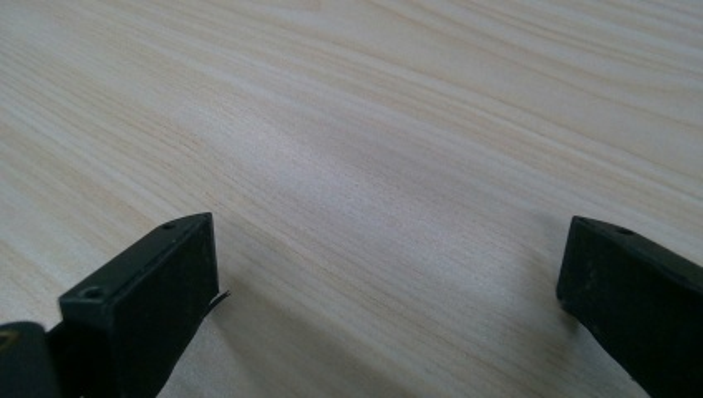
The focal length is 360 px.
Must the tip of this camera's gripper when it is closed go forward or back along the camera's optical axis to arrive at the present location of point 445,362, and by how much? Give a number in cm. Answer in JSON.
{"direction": "back", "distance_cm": 2.2}

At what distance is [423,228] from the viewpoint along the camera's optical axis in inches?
4.16

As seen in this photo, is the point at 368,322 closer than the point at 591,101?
Yes

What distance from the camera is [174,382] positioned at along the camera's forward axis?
0.296 feet

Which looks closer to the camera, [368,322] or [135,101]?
[368,322]

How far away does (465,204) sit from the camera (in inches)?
4.27

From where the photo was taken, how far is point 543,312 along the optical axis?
95 mm

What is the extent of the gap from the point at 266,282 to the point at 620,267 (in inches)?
3.23

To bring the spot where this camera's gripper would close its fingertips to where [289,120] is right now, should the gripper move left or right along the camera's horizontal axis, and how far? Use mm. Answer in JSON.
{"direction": "left", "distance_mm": 30}

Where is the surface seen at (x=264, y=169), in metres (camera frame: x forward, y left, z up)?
(0.115, 0.028, 0.009)

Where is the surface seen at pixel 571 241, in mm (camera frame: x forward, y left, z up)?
(80, -49, -10)

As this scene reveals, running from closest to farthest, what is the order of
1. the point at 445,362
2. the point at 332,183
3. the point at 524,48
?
the point at 445,362
the point at 332,183
the point at 524,48

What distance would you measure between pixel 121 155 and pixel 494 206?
0.395ft

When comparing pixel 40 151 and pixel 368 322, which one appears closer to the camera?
pixel 368 322

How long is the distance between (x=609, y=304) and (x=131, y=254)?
3.58 inches

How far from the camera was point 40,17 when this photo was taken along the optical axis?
0.485ft

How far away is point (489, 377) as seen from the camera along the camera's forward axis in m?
0.089

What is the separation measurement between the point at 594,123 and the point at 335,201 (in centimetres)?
9.1

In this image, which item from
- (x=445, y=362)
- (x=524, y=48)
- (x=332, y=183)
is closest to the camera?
(x=445, y=362)

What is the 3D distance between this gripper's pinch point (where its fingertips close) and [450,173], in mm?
27

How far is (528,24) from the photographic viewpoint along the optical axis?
0.459ft

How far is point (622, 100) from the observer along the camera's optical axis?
0.124 meters

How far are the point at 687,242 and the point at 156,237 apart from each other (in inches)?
5.43

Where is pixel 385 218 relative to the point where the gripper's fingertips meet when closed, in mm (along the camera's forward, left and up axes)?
(-5, -1, 1)

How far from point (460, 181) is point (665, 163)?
0.066m

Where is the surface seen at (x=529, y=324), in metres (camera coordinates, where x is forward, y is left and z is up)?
(0.094, -0.047, -0.033)

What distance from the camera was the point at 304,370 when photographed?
0.090 metres
